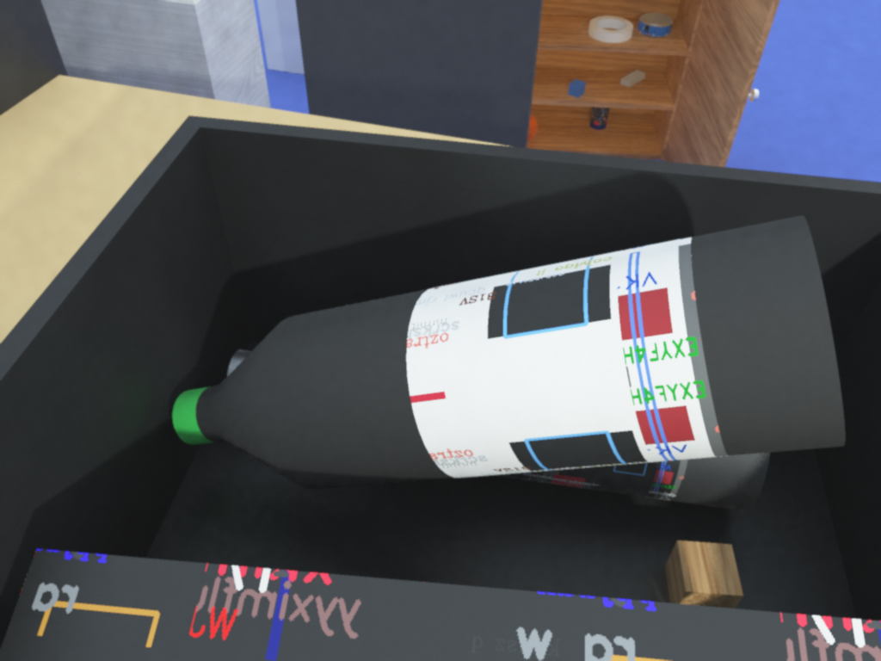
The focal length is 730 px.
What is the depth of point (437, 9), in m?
1.593
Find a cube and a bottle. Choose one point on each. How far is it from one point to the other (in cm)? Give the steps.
Cube: pixel (703, 575), depth: about 36.8 cm
Bottle: pixel (546, 369), depth: about 27.7 cm
Gap in the image plane: about 14.2 cm
Depth gap = 36.8 - 27.7 = 9.1 cm
Straight-line distance = sqrt(gap in the image plane^2 + depth gap^2) = sqrt(14.2^2 + 9.1^2) = 16.9 cm
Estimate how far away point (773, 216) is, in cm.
38.3
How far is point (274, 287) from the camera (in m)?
0.479
